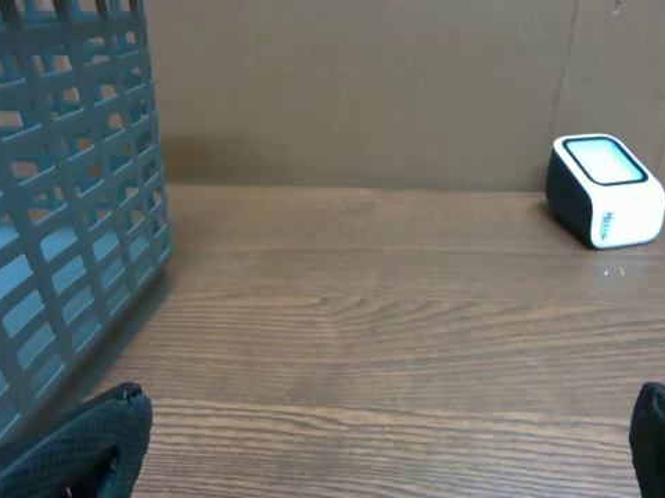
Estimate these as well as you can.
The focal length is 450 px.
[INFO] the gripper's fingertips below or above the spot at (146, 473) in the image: Above
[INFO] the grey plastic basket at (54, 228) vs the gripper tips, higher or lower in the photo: Higher
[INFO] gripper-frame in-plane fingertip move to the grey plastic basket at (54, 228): Left: 18.0 cm, down: 2.5 cm
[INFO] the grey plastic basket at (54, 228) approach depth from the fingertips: 15.3 cm
